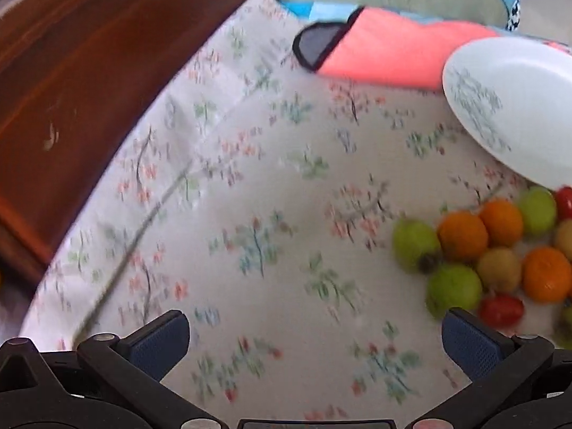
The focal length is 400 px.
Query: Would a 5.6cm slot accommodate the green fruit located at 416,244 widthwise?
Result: yep
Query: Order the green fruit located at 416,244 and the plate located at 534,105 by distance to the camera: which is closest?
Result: The green fruit is nearer the lens.
